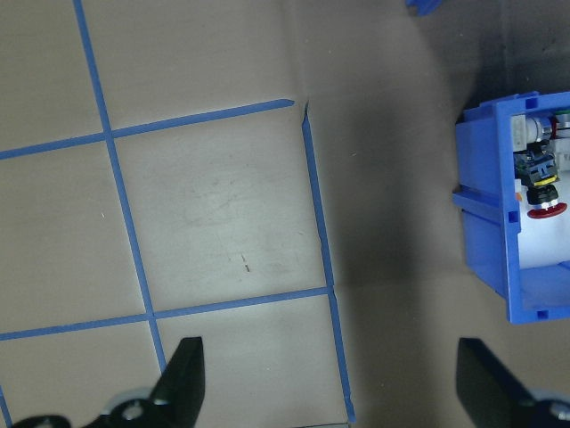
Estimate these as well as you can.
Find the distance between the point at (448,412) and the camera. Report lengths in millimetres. approx. 548mm
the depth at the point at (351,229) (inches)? approx. 20.2in
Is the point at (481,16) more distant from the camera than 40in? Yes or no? no
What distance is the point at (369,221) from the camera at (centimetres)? approx. 50.9cm
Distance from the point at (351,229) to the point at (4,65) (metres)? approx. 0.468m
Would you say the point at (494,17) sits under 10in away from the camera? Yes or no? no
